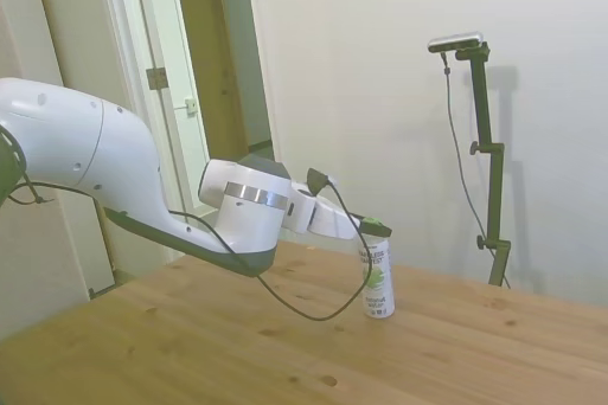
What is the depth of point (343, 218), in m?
0.749
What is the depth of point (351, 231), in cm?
75.5
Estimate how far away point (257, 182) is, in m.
0.673
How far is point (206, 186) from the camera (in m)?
0.742
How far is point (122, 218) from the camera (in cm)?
56.1
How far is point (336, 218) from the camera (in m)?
0.747
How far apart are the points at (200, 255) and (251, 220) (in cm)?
8.6
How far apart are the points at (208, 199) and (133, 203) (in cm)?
21.0
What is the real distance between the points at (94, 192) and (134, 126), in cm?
9.0
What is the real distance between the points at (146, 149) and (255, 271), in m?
0.244
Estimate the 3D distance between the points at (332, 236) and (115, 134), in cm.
37.3
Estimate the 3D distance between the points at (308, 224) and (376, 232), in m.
0.154
